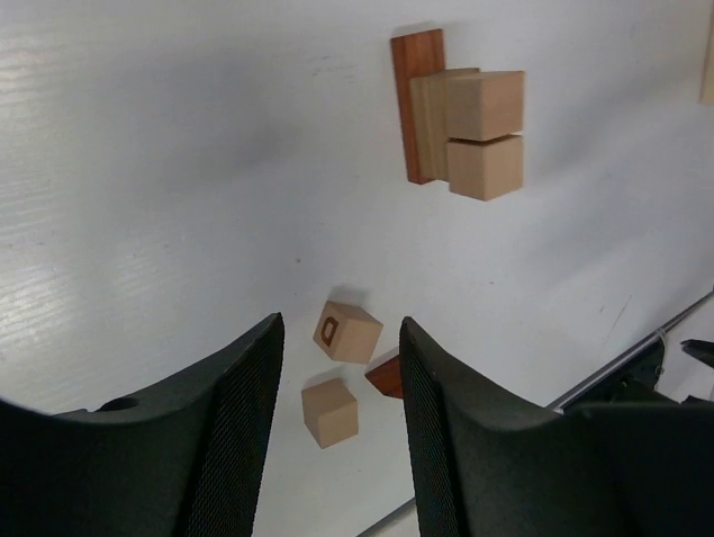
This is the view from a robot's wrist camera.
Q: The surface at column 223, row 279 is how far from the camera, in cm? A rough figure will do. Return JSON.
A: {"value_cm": 26}
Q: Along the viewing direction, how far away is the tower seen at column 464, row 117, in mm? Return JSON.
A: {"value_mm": 232}
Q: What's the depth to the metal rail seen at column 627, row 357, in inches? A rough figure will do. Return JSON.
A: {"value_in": 22}
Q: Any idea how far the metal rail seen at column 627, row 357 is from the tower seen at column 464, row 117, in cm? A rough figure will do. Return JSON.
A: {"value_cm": 48}
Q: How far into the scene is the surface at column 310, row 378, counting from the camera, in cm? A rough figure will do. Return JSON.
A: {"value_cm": 31}
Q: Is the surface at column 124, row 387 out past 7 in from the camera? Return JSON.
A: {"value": true}
